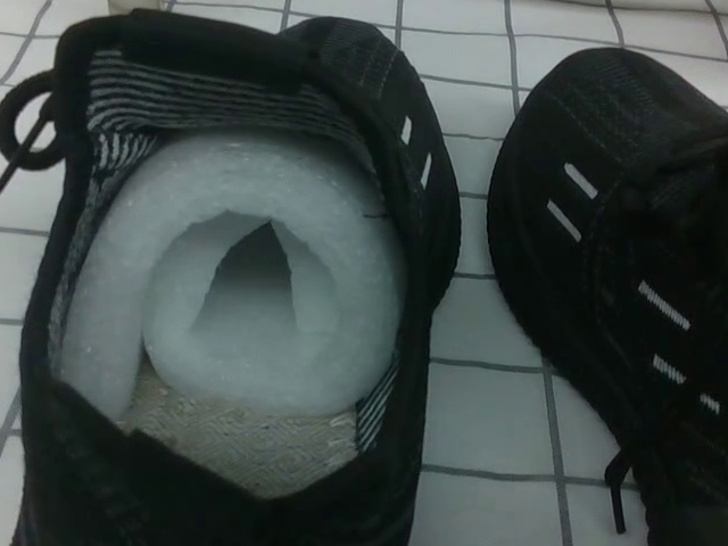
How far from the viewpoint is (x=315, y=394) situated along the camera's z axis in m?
0.264

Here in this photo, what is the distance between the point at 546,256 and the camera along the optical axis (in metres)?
0.295

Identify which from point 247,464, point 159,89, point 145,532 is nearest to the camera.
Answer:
point 145,532

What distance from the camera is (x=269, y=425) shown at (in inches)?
10.46

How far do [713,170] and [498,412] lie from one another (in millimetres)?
102

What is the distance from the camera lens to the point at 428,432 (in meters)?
0.286

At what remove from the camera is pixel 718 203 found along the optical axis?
218 millimetres

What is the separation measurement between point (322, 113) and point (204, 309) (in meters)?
0.071

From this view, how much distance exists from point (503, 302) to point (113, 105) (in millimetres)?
154

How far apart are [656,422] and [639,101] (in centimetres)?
9.9

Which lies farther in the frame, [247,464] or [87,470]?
[247,464]

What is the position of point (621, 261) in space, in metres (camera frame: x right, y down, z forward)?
(0.064, -0.003, 0.255)

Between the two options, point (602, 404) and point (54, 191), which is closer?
point (602, 404)

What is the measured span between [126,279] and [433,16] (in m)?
0.276

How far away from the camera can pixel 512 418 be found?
292 millimetres

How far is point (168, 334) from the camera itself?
0.259 metres

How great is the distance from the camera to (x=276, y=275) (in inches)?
10.58

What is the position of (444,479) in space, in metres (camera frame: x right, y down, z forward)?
(0.022, 0.056, 0.273)

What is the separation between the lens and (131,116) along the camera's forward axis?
0.734ft

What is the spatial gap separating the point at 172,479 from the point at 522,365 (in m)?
0.166

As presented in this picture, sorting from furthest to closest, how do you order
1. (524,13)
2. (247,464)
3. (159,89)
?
(524,13)
(247,464)
(159,89)

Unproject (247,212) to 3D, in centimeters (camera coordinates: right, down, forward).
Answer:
(-2.6, -1.4, 23.0)

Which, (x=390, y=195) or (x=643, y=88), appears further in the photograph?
(x=643, y=88)
